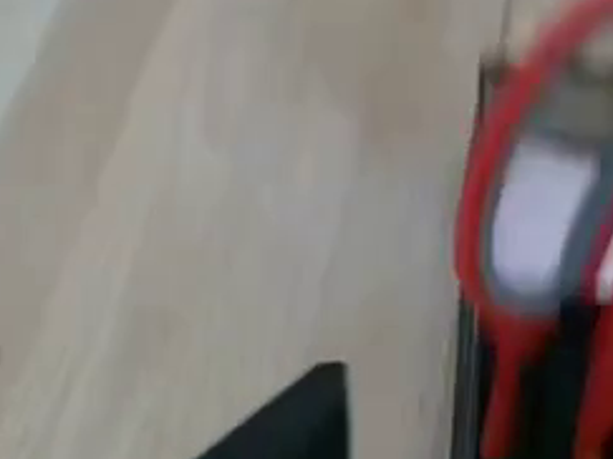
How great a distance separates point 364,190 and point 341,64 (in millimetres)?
60

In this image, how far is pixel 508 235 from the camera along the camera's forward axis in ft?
0.935

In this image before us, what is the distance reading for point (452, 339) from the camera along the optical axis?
0.271m

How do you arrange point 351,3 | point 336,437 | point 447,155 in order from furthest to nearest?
point 351,3 → point 447,155 → point 336,437

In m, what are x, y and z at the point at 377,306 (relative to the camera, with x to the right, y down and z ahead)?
(0.025, 0.026, 0.280)

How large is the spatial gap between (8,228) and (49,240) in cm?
1.7

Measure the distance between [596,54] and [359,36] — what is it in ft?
0.318

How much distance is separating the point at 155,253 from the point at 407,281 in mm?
91

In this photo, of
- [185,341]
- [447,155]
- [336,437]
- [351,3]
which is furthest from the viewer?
[351,3]

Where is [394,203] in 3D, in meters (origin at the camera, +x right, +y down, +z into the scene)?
(0.033, -0.010, 0.298)

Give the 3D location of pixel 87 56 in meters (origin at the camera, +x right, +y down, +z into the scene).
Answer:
(-0.088, -0.071, 0.348)

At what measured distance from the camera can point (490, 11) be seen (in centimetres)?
33.6

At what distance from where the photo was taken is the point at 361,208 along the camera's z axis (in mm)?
299

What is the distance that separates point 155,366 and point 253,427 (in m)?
0.200

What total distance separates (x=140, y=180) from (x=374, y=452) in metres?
0.136

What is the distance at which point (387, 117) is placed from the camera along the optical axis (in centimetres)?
31.7

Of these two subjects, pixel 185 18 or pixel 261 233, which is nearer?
pixel 261 233

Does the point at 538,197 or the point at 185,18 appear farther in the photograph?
the point at 185,18

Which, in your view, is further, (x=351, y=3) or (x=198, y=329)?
(x=351, y=3)

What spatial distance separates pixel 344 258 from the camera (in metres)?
0.290

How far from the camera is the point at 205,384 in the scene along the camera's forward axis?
0.274 metres

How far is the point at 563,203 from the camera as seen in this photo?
289 mm

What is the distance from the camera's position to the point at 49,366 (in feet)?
0.933
